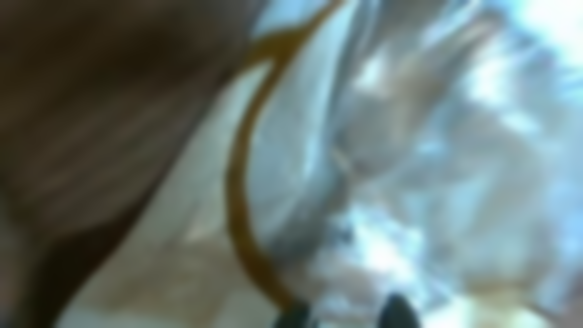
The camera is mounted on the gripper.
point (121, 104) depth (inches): 5.3
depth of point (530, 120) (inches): 6.2
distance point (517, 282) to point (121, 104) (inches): 5.9
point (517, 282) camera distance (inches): 7.1
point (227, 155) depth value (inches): 5.5
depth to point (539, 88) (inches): 6.0
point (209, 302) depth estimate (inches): 5.6
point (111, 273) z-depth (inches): 5.7
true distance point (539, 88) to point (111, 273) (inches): 5.6
